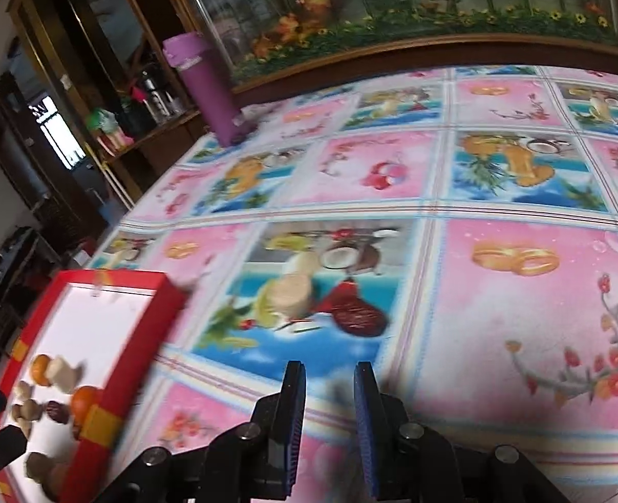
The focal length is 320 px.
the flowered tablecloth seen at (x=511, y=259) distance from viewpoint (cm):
15.1
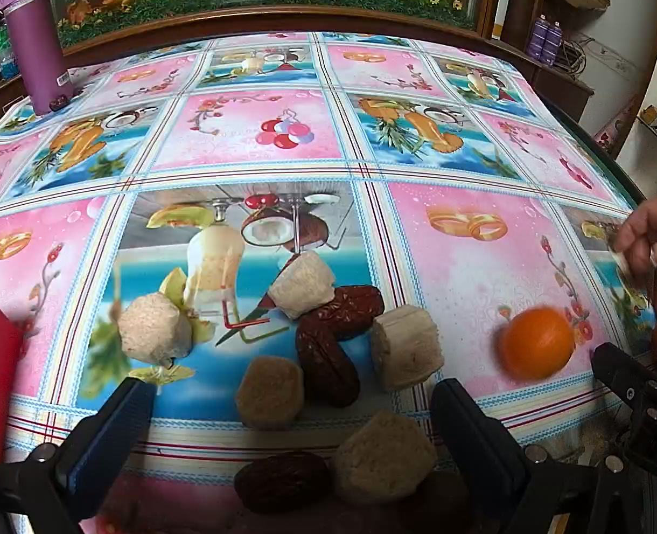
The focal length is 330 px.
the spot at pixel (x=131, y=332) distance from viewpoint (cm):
9.7
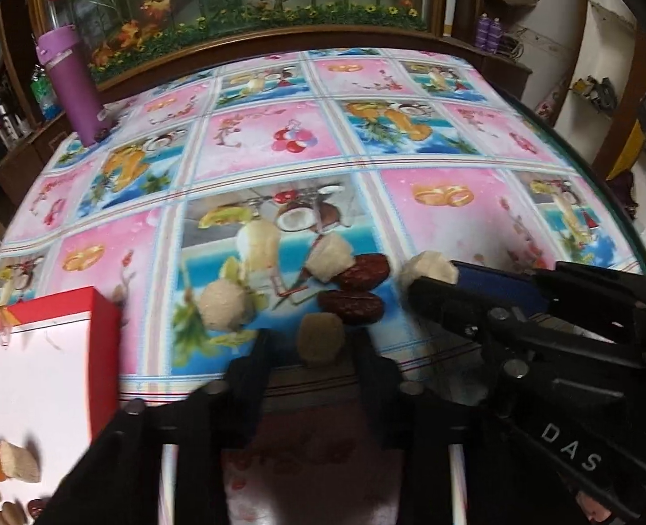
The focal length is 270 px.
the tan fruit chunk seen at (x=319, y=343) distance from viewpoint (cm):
11.2
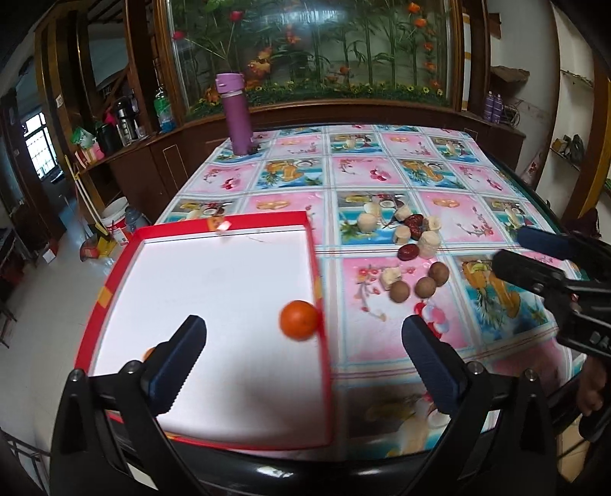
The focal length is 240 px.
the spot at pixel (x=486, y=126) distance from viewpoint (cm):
97.2
